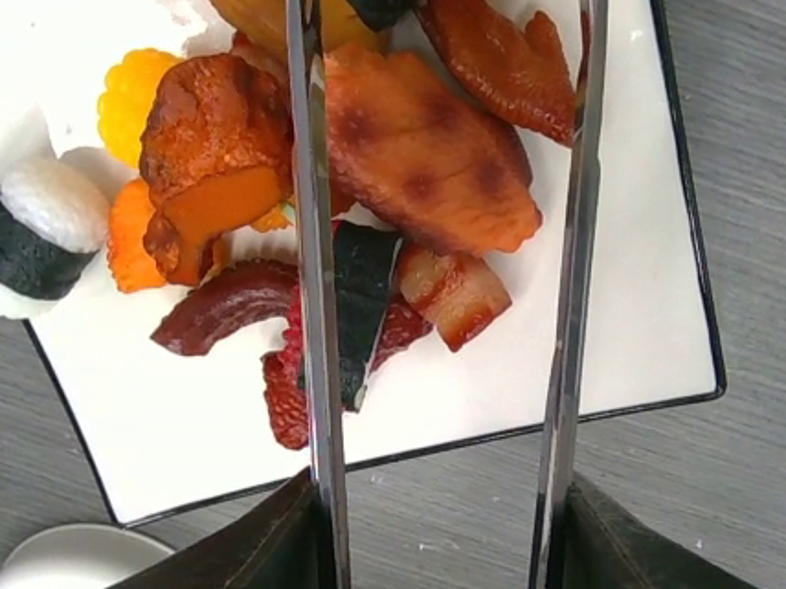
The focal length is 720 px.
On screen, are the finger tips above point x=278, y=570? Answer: yes
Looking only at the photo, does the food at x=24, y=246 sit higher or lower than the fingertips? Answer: higher
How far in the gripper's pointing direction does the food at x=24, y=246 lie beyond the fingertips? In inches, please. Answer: 3.1 inches
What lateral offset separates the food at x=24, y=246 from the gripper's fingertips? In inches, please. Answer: left by 4.6 inches
